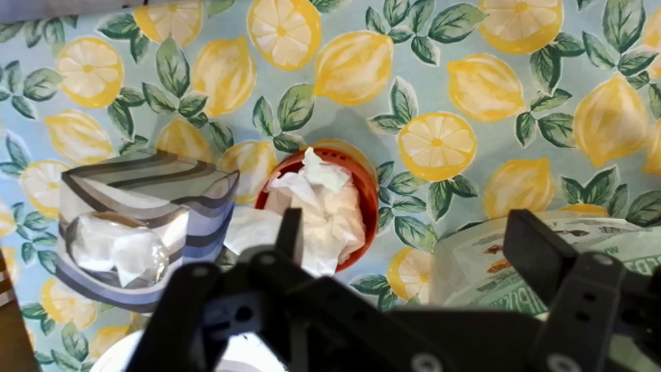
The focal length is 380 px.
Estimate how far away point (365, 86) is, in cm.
39.3
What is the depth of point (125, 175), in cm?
32.7
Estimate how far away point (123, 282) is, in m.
0.33
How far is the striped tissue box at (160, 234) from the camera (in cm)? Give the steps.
Actual size ≈ 15.0 cm
Edges: (60, 209), (220, 249)
Apparent size = √((220 - 60)² + (249 - 209)²) = 165 px
Distance = focal length · actual size / apparent size = 380 · 15.0 / 165 = 34.5 cm
